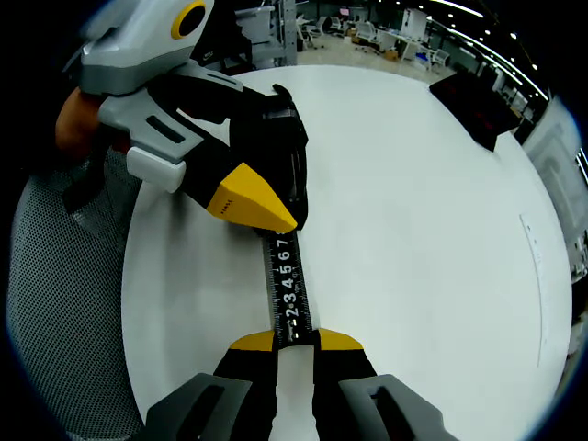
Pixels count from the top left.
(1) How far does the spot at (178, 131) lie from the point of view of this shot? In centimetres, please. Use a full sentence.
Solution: The camera sees the spot at (178, 131) at a depth of 7.7 cm.
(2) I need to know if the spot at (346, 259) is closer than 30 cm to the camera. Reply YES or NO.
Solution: YES
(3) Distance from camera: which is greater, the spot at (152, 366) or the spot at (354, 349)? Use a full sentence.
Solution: Looking at the spot at (152, 366) and the spot at (354, 349), the one further back is the spot at (152, 366).
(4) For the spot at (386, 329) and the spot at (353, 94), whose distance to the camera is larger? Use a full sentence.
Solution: Depth comparison of the spot at (386, 329) and the spot at (353, 94): the farther is the spot at (353, 94).
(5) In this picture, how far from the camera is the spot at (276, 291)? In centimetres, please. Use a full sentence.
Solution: The camera sees the spot at (276, 291) at a depth of 11.1 cm.
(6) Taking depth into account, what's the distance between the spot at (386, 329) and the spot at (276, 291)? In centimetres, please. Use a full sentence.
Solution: The 3D distance between the spot at (386, 329) and the spot at (276, 291) comes to 8.8 cm.
